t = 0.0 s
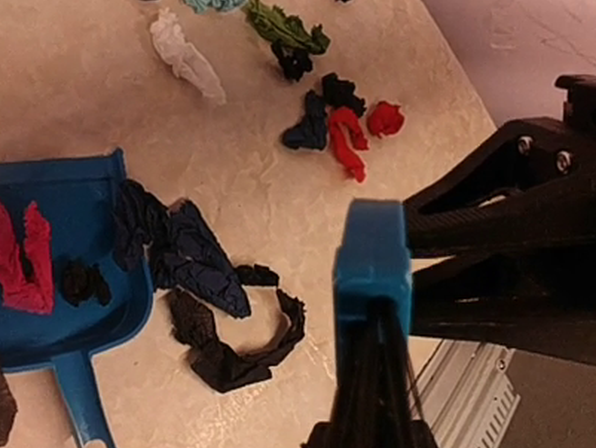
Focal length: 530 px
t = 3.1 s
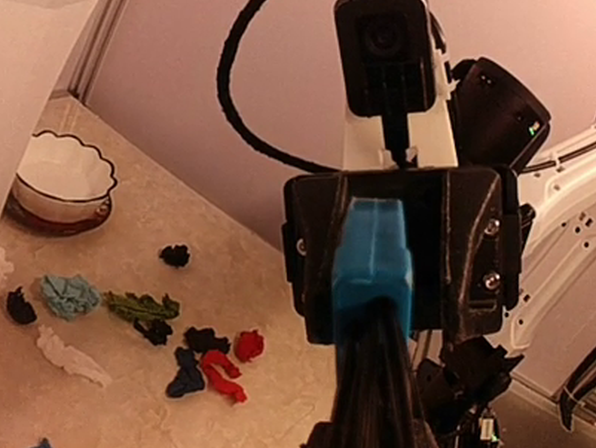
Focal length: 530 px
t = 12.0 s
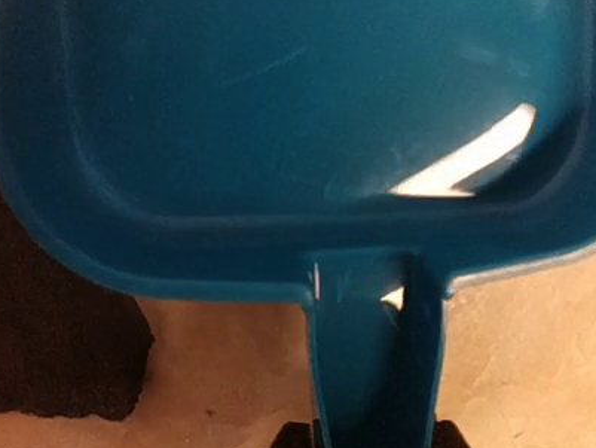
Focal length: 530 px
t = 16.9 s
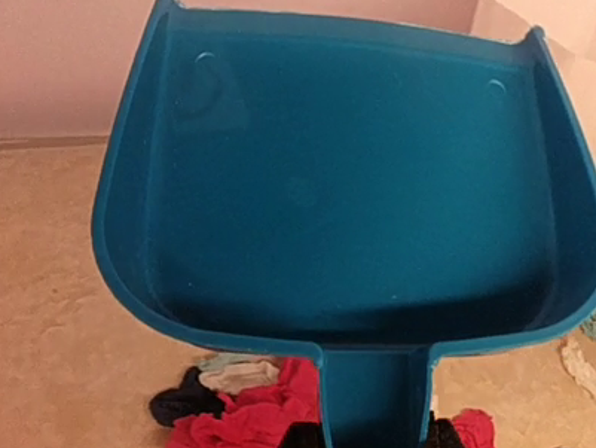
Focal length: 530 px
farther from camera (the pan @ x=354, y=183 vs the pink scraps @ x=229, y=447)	The pink scraps
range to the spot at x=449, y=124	14 cm
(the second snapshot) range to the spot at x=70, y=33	37 cm
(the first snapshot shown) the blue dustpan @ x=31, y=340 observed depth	25 cm
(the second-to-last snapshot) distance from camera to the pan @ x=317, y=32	10 cm
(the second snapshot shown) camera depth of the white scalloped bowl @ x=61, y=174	63 cm
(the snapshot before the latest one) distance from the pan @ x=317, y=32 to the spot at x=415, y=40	2 cm
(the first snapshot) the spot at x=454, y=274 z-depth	15 cm
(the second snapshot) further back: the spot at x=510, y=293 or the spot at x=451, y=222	The spot at x=510, y=293
